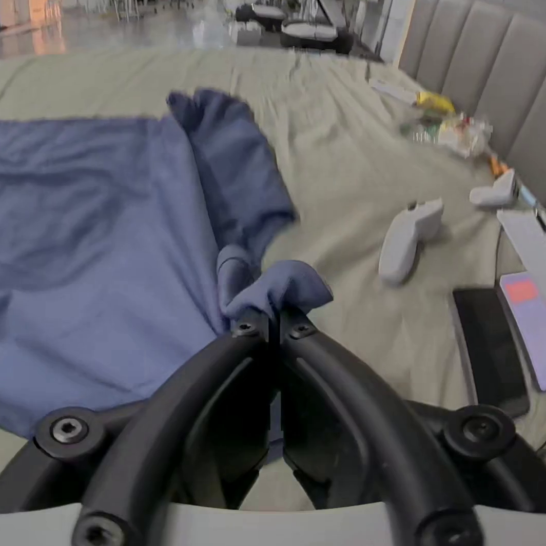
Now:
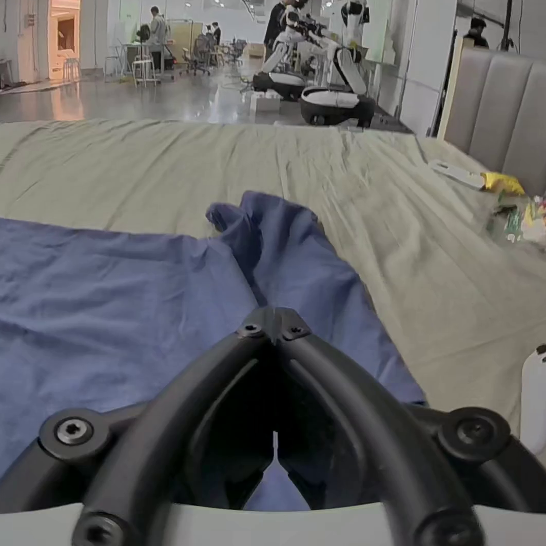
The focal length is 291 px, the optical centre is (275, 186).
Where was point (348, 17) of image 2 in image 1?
out of view
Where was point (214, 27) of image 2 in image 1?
out of view
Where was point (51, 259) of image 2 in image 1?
[51, 138]
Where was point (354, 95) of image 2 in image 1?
[333, 29]
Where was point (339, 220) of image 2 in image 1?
[268, 110]
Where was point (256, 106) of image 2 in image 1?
[237, 37]
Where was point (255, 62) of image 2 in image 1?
out of view
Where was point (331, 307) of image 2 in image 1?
[241, 153]
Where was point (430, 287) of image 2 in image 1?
[327, 155]
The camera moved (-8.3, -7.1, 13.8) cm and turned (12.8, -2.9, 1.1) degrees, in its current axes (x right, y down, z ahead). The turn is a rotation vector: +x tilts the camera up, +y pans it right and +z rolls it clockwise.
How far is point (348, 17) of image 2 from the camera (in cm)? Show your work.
In image 1: out of view, so can't triangulate
Depth: about 226.1 cm
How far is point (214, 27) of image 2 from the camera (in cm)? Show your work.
In image 1: out of view, so can't triangulate
Depth: about 607.0 cm
